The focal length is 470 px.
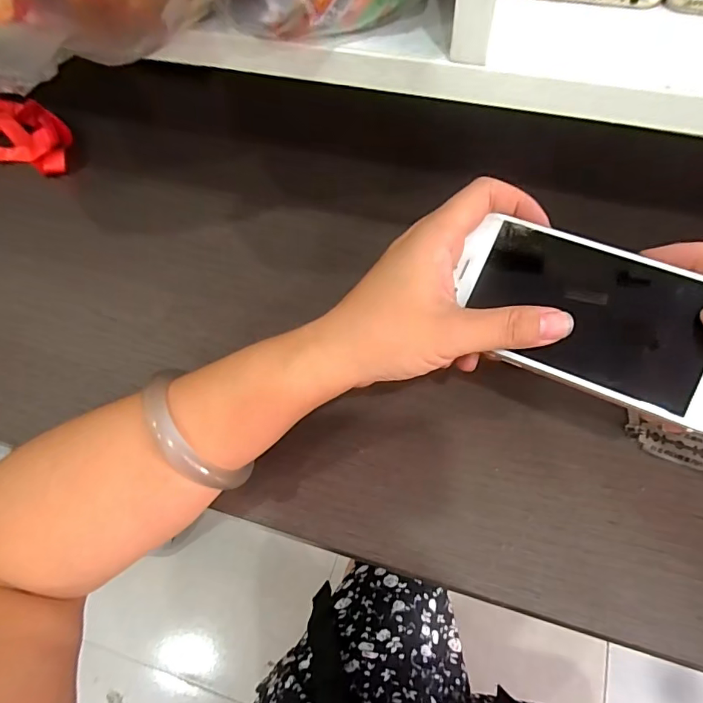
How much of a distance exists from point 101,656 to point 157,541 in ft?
3.137

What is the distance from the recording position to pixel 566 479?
0.248 metres

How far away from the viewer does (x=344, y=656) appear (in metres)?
0.459

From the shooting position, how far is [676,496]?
241 millimetres

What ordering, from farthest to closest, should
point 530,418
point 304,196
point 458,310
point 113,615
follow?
point 113,615 > point 304,196 > point 530,418 > point 458,310

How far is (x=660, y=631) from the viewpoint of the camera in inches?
8.13

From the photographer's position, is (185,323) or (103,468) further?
(185,323)

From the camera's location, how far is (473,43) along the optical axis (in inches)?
8.23

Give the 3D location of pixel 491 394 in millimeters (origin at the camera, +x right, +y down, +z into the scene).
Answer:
(85, 28, 280)

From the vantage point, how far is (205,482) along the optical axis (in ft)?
0.746

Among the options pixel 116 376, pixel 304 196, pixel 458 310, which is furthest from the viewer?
pixel 304 196

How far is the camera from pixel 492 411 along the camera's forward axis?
0.897ft

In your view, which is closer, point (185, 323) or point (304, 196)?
point (185, 323)

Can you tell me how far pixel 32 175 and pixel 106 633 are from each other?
92.5 centimetres

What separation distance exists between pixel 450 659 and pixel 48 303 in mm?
550

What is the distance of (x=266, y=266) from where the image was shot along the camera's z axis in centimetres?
35.5

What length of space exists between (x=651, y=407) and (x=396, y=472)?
128 millimetres

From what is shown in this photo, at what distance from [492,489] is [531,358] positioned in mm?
77

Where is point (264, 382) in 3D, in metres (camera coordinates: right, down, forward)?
(-0.040, 0.016, 0.215)

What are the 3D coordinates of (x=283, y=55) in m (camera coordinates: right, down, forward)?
(-0.032, -0.138, 0.240)

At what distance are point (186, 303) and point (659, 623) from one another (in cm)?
33.3

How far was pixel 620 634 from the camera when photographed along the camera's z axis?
0.679ft

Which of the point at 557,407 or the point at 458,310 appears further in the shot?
the point at 557,407
